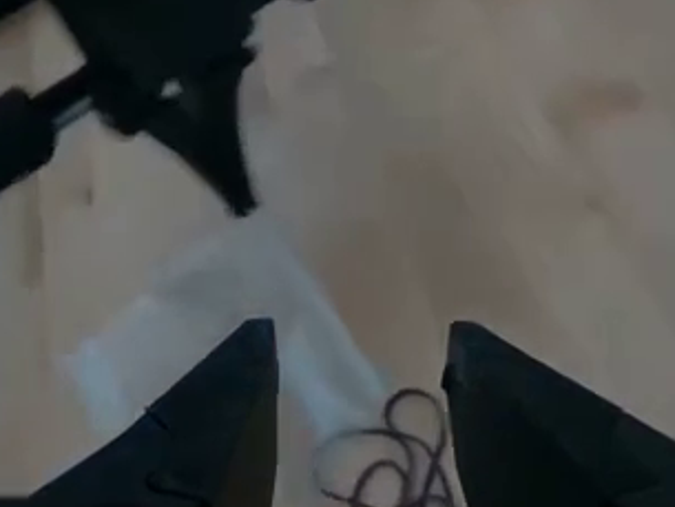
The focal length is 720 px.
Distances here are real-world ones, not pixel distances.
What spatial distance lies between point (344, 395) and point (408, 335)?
0.132ft

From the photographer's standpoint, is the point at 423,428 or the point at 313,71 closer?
the point at 423,428

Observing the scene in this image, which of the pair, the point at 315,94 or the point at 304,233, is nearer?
the point at 304,233

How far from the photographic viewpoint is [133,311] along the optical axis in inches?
15.63

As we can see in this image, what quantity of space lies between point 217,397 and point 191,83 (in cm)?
22.9

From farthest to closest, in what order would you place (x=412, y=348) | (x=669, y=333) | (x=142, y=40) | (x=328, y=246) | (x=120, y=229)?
(x=120, y=229) → (x=328, y=246) → (x=412, y=348) → (x=669, y=333) → (x=142, y=40)

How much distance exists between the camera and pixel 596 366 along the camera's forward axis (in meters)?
0.302

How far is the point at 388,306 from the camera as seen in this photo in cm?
34.6

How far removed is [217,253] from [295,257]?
4.7 cm

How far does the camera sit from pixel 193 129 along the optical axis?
11.85 inches

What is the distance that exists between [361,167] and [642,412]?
0.179 meters

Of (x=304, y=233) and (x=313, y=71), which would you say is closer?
(x=304, y=233)

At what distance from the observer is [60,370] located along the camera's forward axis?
396mm

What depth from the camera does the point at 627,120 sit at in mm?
346

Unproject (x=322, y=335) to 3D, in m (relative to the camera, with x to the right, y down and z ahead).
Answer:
(-0.008, 0.040, 0.351)

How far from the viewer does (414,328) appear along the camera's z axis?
13.22 inches

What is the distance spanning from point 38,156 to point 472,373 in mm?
222

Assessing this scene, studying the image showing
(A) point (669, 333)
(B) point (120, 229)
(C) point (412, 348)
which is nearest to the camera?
(A) point (669, 333)

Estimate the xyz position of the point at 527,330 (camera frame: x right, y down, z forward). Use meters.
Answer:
(0.081, 0.033, 0.318)

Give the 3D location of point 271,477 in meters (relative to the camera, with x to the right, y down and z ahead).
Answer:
(-0.009, 0.028, 0.091)

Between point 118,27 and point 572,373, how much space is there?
0.731 ft

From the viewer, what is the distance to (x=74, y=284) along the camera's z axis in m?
0.422

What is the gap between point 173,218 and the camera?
0.417 meters
